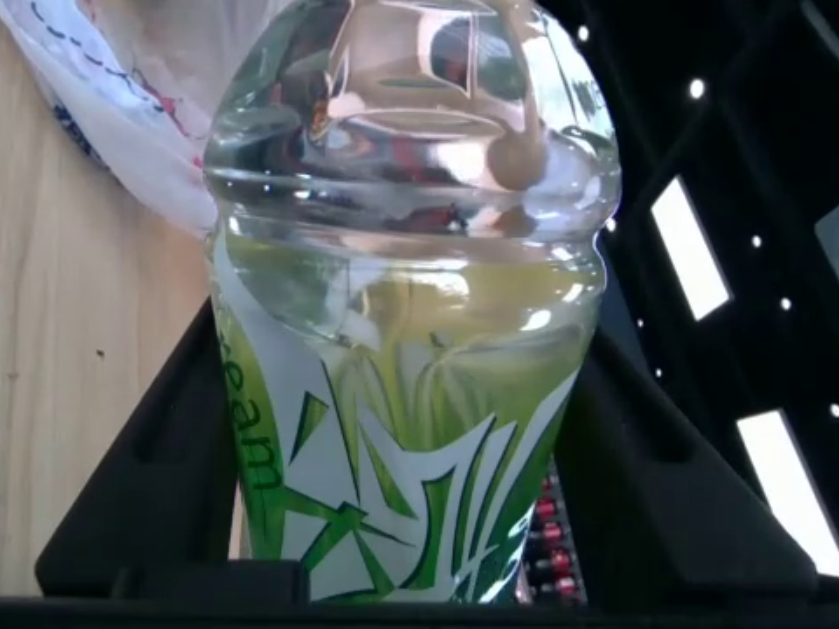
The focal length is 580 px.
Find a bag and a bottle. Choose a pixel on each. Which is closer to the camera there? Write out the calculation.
Bag: at (105, 49), depth ≈ 26.7 cm
Bottle: at (413, 172), depth ≈ 7.8 cm
Comparison: 7.8 < 26.7
Closer to the camera: bottle
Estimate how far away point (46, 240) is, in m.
0.24
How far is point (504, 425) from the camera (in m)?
0.09
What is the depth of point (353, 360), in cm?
8.0
